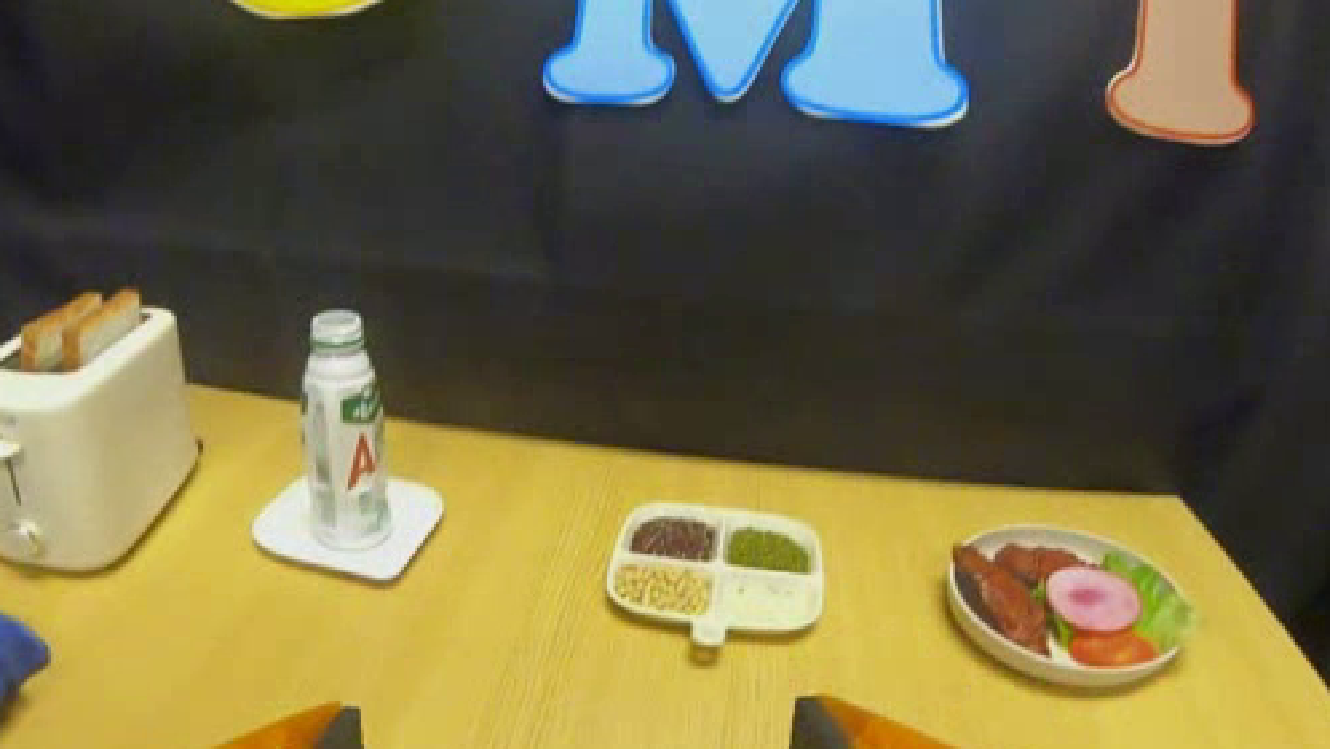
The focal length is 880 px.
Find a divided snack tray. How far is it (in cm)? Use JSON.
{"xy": [675, 581], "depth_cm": 61.6}
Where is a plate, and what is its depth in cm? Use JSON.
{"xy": [1010, 654], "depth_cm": 52.6}
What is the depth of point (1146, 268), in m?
0.670
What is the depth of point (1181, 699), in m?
0.470
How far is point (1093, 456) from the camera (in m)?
0.752
